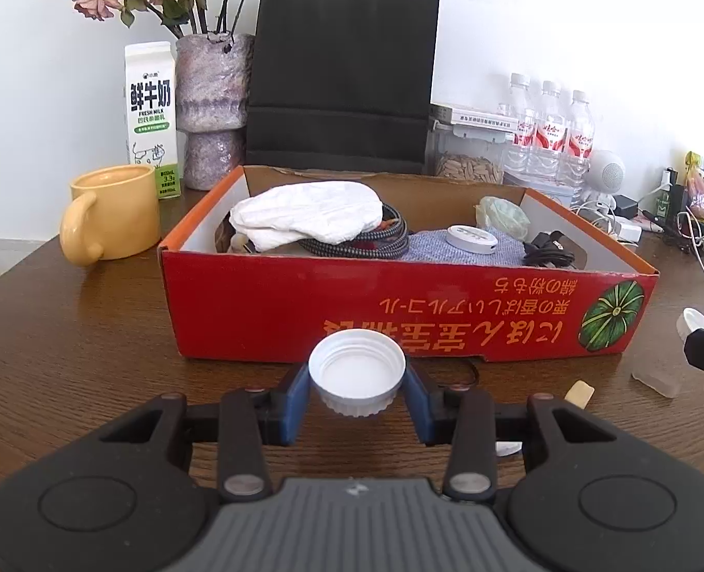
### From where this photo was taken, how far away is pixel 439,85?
Maybe 568 mm.

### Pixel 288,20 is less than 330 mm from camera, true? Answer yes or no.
no

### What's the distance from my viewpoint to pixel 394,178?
About 398 mm from the camera.

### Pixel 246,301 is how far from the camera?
It's 197 mm away.

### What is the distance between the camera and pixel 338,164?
I'd say 528 mm.

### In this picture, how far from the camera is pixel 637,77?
Its depth is about 522 mm.

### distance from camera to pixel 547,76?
Maybe 545 mm.

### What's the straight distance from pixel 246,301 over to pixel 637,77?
It comes to 817 mm.

